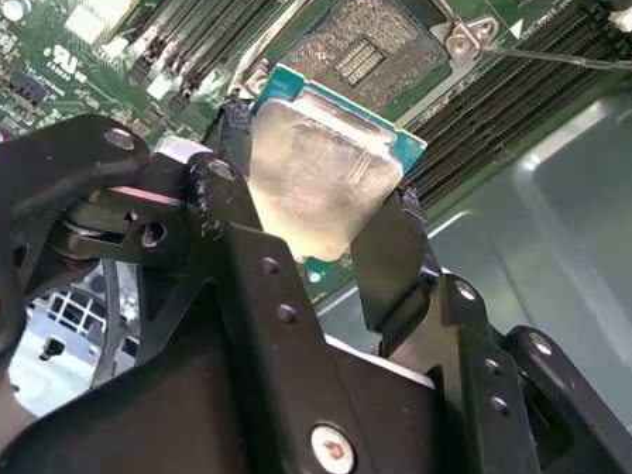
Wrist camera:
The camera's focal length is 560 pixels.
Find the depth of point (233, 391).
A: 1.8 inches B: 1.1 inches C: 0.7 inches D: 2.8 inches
D

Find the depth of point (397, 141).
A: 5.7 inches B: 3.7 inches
A

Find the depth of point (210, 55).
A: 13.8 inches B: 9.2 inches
B

